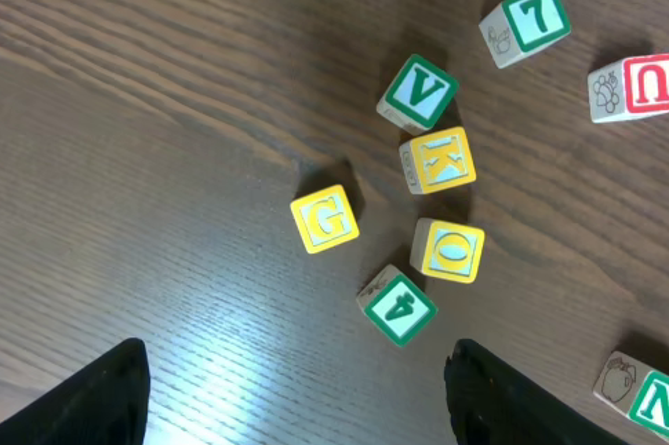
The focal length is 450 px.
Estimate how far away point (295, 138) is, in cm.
26.9
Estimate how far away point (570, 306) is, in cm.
26.8
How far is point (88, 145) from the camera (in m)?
0.271
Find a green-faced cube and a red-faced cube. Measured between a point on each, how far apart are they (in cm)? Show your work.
Green-faced cube: pixel (421, 91), depth ~ 23.7 cm
Red-faced cube: pixel (636, 88), depth ~ 23.5 cm
Gap across the image ~ 11.4 cm
Depth gap = 23.7 - 23.5 = 0.2 cm
Distance = sqrt(gap across the image**2 + depth gap**2) = sqrt(11.4**2 + 0.2**2) = 11.4 cm
